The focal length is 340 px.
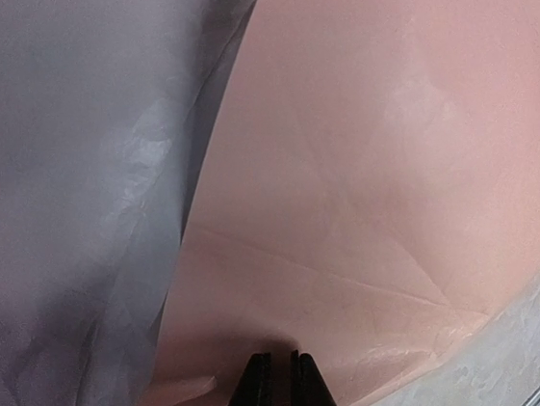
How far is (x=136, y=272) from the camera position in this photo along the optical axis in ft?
0.27

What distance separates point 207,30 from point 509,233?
13.5 centimetres

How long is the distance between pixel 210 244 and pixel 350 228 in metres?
0.04

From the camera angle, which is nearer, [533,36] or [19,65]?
[19,65]

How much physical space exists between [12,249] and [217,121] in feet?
0.21

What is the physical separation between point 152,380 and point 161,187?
5.6cm

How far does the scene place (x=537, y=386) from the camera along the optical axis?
0.15 m

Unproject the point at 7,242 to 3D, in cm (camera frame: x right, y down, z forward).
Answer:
(-7.1, 1.1, 7.2)

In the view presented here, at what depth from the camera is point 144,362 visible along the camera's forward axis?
0.09m

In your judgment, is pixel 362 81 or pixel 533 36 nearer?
pixel 362 81

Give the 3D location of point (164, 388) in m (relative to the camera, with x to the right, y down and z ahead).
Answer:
(-0.032, 0.055, 0.088)

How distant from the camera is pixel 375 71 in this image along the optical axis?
0.09 meters

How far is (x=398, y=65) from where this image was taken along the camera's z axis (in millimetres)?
94

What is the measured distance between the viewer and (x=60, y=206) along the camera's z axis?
0.07 metres

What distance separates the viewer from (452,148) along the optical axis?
0.338 feet

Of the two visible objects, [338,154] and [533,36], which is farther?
[533,36]

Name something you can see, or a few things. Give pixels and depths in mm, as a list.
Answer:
- paper (372, 159): 95 mm

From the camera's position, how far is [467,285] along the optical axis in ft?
0.37
